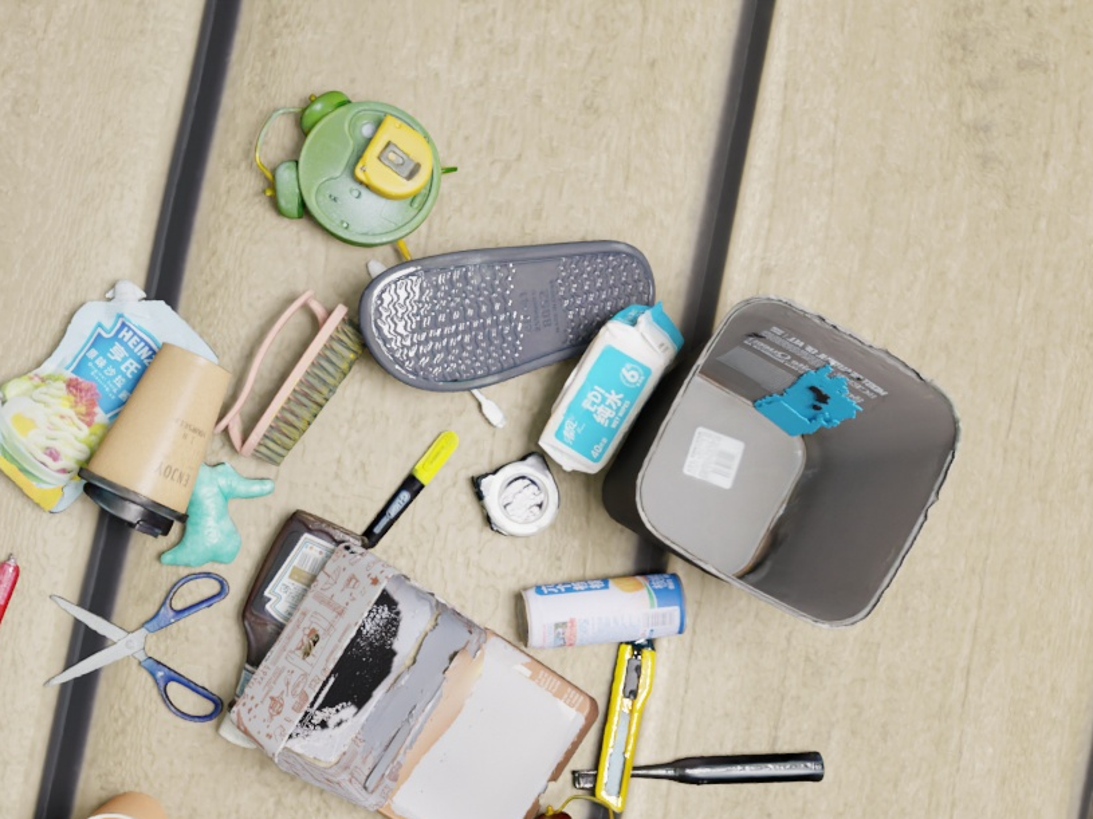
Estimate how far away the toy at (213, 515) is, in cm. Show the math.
Opposite edges: (229, 464), (182, 566)
Real size parallel to the image plane ≈ 9.3 cm
Apparent size = √((229 − 182)² + (566 − 464)²) = 112 px
Focal length ≈ 1230 px
Distance = focal length × real size ÷ apparent size = 1230 × 9.3 ÷ 112 = 102.1 cm
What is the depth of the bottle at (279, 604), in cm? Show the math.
Opposite edges: (331, 522), (218, 734)
Real size parallel to the image plane ≈ 19.7 cm
Apparent size = √((331 − 218)² + (734 − 522)²) = 240 px
Distance = focal length × real size ÷ apparent size = 1230 × 19.7 ÷ 240 = 101.0 cm
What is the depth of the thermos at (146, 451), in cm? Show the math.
Opposite edges: (216, 363), (118, 518)
Real size parallel to the image plane ≈ 14.5 cm
Apparent size = √((216 − 118)² + (518 − 363)²) = 183 px
Distance = focal length × real size ÷ apparent size = 1230 × 14.5 ÷ 183 = 97.5 cm
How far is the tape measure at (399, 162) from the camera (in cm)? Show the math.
Opposite edges: (418, 131), (377, 194)
Real size parallel to the image plane ≈ 6.0 cm
Apparent size = √((418 − 377)² + (194 − 131)²) = 75 px
Distance = focal length × real size ÷ apparent size = 1230 × 6.0 ÷ 75 = 98.4 cm
